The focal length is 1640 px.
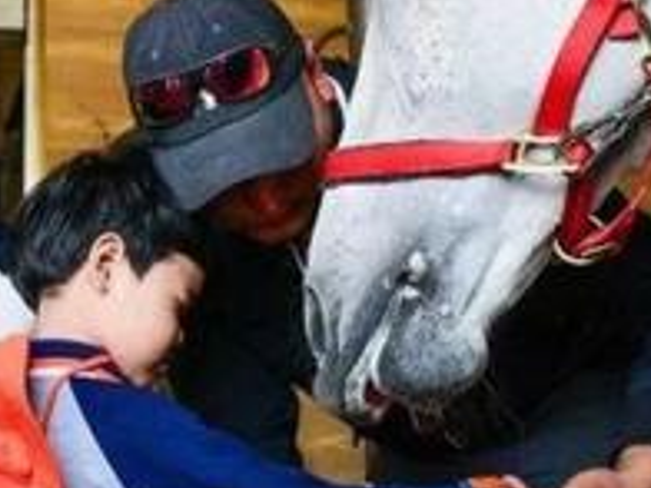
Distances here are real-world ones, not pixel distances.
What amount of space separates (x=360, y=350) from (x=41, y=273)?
0.34 metres

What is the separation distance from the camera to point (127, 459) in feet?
5.04

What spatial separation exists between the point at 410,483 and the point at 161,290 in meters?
0.55

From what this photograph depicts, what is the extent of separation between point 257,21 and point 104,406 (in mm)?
487

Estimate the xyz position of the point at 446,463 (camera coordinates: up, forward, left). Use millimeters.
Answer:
(-267, 2011, -147)

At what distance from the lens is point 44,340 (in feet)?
5.27

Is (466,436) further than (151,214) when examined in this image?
Yes

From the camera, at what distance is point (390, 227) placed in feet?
5.09

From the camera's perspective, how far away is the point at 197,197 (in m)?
1.67

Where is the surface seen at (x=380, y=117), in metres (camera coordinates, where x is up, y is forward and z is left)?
(0.12, 1.62, -0.05)

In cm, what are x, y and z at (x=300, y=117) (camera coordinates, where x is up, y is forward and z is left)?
(14, 176, 3)

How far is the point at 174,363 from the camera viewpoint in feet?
6.84

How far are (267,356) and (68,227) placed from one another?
0.51 metres

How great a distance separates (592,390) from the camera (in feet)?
6.58

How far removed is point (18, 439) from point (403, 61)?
1.70ft

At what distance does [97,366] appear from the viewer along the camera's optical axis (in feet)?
5.24

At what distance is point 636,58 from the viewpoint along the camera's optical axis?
1560mm

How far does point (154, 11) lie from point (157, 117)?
0.13m

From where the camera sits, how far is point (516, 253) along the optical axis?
1568 millimetres
